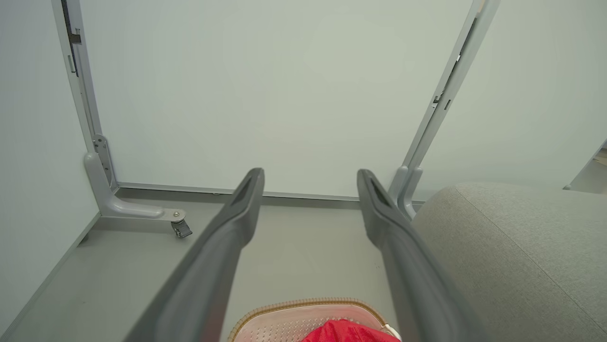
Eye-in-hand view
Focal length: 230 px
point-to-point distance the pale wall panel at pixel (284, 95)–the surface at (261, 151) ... 8 in
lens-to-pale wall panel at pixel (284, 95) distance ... 26 in
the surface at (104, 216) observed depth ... 24 in
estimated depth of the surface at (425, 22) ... 24 in
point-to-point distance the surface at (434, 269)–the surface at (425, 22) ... 30 in
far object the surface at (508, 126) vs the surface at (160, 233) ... the surface at (508, 126)
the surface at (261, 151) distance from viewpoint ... 29 in
